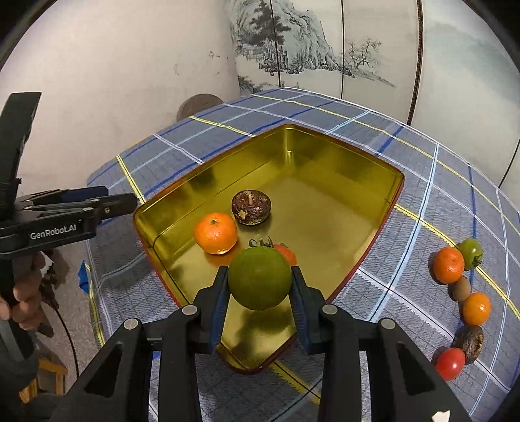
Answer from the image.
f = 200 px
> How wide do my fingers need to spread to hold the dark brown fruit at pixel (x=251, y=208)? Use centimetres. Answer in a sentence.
A gripper closing on the dark brown fruit at pixel (x=251, y=208) needs an opening of about 4.0 centimetres.
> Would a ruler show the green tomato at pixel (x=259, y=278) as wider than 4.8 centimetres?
Nope
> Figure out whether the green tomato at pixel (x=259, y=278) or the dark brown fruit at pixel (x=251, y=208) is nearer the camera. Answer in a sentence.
Of the two, the dark brown fruit at pixel (x=251, y=208) and the green tomato at pixel (x=259, y=278), the one nearest the camera is the green tomato.
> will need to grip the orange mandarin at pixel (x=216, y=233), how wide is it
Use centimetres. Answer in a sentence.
Edge to edge, the orange mandarin at pixel (x=216, y=233) spans 3.8 centimetres.
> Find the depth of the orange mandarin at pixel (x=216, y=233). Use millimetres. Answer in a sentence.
The camera sees the orange mandarin at pixel (x=216, y=233) at a depth of 167 millimetres.
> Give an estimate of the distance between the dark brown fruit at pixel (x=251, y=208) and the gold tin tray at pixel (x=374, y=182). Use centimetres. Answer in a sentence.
Between the dark brown fruit at pixel (x=251, y=208) and the gold tin tray at pixel (x=374, y=182), the distance is 15.2 centimetres.
